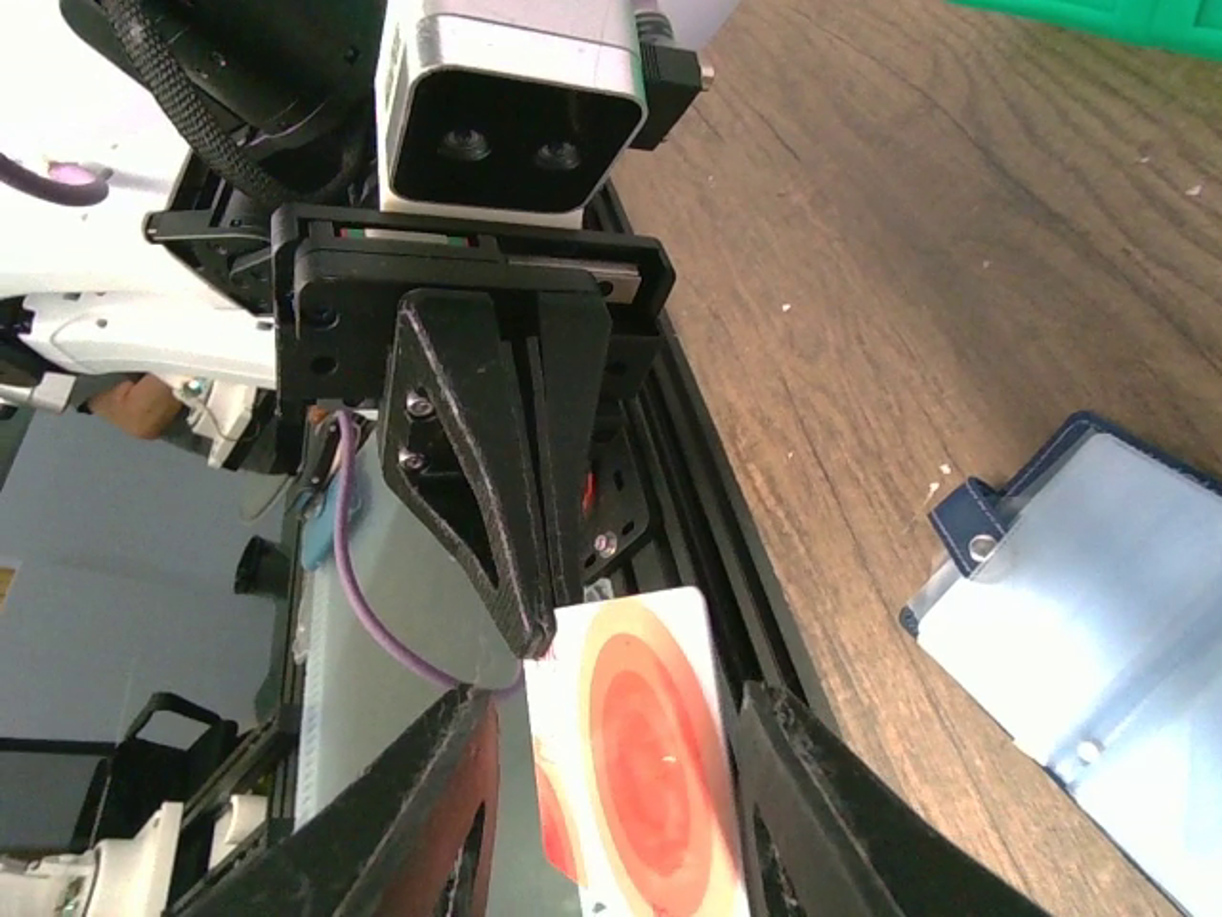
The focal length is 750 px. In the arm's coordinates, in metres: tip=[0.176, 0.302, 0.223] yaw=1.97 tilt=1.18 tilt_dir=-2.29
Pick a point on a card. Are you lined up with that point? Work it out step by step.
Card: at (650, 746)
Where the gripper would land if lowered straight down: (690, 741)
Offset right in the image ≈ -0.013 m
Offset up in the image ≈ 0.002 m
Image right, in the arm's axes = (cos(yaw), sin(yaw)) = (cos(1.97), sin(1.97)) = (-0.389, 0.921)
Image up, in the arm's axes = (-sin(yaw), cos(yaw)) = (-0.921, -0.389)
Move = offset right × image right + offset up × image up = -0.013 × (-0.389, 0.921) + 0.002 × (-0.921, -0.389) = (0.003, -0.013) m
Goal = tip + move = (0.176, 0.302) + (0.003, -0.013) = (0.179, 0.289) m
Length of the move = √(0.003² + (-0.013)²) = 0.013 m
Lined up (within 0.02 m)? 0.013 < 0.02, so yes
